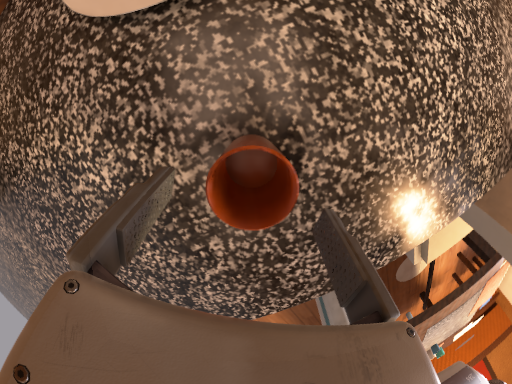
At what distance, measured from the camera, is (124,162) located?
0.177m

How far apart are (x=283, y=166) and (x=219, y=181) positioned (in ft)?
0.152

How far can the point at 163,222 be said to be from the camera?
20.7 cm

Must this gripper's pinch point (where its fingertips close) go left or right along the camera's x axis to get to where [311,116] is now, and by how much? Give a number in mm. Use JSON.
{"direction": "right", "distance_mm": 51}

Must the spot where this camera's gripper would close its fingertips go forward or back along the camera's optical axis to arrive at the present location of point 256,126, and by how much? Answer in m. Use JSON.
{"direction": "forward", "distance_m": 0.023}

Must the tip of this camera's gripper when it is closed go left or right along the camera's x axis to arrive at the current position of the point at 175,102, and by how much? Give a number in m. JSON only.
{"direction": "left", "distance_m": 0.060}

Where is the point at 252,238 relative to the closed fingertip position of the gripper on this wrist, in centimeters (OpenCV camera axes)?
(0.2, 4.0, 7.2)

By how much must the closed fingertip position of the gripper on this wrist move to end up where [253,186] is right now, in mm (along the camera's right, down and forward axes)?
(3, -12, 36)

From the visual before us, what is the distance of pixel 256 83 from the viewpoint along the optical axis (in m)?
0.154

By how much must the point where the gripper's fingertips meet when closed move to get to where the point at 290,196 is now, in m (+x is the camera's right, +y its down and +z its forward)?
(0.027, -0.005, -0.009)

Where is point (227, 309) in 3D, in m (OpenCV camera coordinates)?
(-0.040, 0.167, 0.274)

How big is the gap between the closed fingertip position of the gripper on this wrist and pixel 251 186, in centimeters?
3.8

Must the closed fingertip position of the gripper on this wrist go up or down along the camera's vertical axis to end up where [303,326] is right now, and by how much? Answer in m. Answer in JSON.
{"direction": "down", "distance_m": 0.027}

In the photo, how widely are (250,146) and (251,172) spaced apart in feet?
0.203

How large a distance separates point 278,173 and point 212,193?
0.059 metres

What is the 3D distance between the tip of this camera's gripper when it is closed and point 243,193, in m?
0.028

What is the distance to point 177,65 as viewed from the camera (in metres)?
0.144

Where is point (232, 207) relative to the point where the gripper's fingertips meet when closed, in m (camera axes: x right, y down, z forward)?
(-0.011, 0.003, 0.005)

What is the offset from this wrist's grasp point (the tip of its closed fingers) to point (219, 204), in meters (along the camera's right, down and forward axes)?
(-0.019, 0.001, -0.006)

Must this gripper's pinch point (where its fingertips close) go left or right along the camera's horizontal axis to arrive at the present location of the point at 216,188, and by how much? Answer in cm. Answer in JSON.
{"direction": "left", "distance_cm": 2.1}
